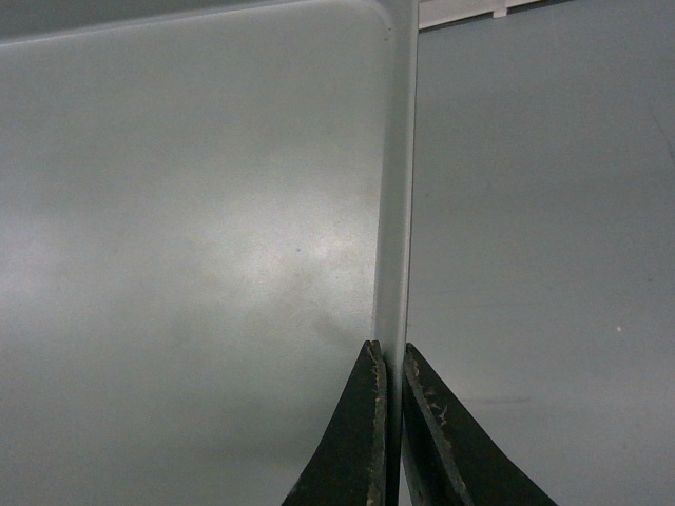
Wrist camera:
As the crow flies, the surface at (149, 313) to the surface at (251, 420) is 1.7 inches.
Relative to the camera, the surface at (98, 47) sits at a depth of 6.3 inches.
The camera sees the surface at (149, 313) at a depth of 4.8 inches.
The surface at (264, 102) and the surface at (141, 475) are 4.4 inches apart.
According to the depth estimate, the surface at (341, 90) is 5.1 inches from the camera.
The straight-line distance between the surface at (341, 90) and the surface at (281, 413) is 3.7 inches.
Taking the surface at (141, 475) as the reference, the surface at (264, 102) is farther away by 1.0 inches.
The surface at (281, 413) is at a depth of 4.2 inches.
